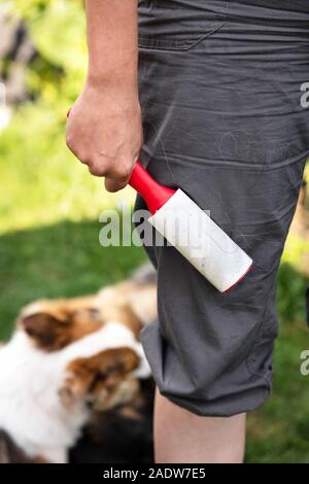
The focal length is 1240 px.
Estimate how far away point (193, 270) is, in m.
1.16
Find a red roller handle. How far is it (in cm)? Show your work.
Location: (147, 186)
Opposite edges: (70, 109), (164, 203)
Size in the image = √((164 - 70)² + (203 - 109)²) = 133 px
Actual size ≈ 12.1 cm
Distance = focal length × actual size / size in the image = 1240 × 12.1 / 133 = 112.8 cm
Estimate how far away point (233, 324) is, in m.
1.17
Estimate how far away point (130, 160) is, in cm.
109.9
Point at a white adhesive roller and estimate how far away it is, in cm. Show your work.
Location: (192, 232)
Opposite edges: (132, 172), (239, 281)
Size in the image = √((239 - 132)² + (281 - 172)²) = 153 px
Actual size ≈ 14.0 cm
Distance = focal length × actual size / size in the image = 1240 × 14.0 / 153 = 113.5 cm
